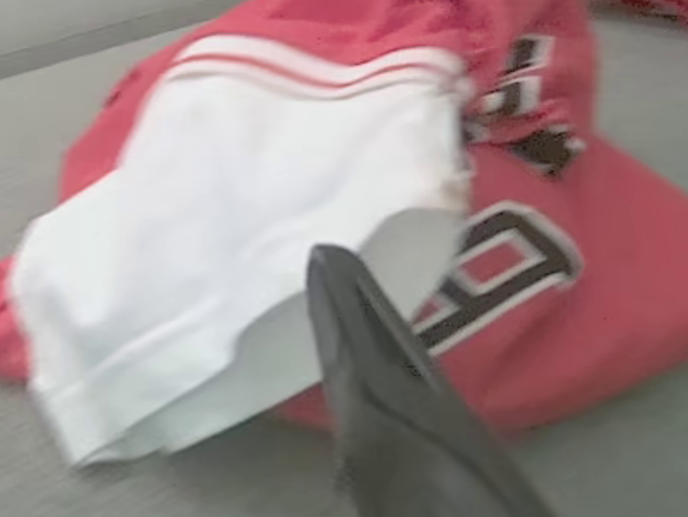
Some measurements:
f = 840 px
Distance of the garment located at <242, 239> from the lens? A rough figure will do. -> Roughly 190 millimetres
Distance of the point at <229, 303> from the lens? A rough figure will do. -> Roughly 188 millimetres
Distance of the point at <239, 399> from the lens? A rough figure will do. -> Roughly 194 millimetres
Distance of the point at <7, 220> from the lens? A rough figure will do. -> Roughly 297 millimetres
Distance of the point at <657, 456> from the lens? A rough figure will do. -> Roughly 242 millimetres
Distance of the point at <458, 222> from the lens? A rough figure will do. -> Roughly 170 millimetres
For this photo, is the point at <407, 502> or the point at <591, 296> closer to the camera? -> The point at <407, 502>
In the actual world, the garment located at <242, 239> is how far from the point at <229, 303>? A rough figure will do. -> Roughly 15 millimetres
